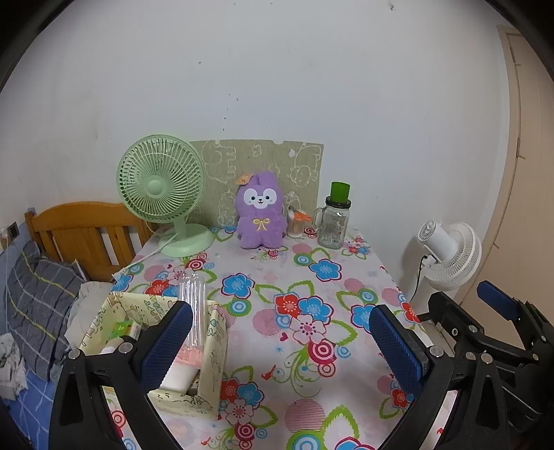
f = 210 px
Tell me the distance between the camera and the white fan @ <450, 256>. -> approx. 60.4 cm
At what distance from the camera does the green lid @ <340, 192> appear? -> approx. 53.8 cm
The small orange-lidded jar @ <298, 223> or the green desk fan @ <161, 187>, which one's closer? -> the green desk fan
Need depth of the surface at <207, 395> from the camera. -> approx. 17.8 cm
How far is the flowered table @ <305, 277> from me, looking through this camera? -> approx. 49.6 cm
Is the distance from the camera to the purple plush bunny @ <260, 215> greater than the distance to the surface at <300, 309>? Answer yes or no. -> yes
I need to know which is nearer the camera, the surface at <148, 302> or the surface at <341, 235>. -> the surface at <148, 302>
What's the distance to the surface at <444, 287> from the camera position? -> approx. 60.8 cm
